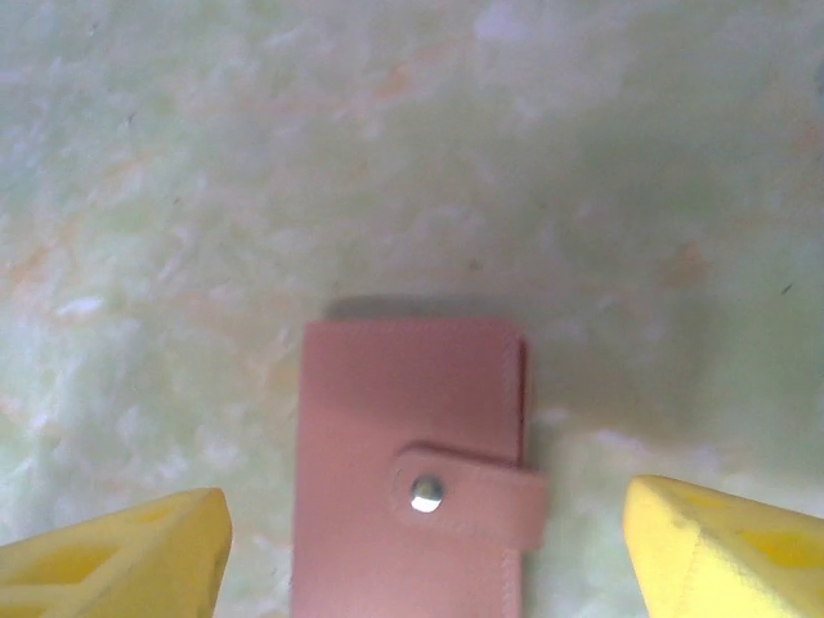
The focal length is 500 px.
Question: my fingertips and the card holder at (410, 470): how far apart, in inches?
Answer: I'd put it at 2.3 inches.

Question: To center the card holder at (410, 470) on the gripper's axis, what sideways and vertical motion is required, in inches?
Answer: It's 0.1 inches left and 1.4 inches down.

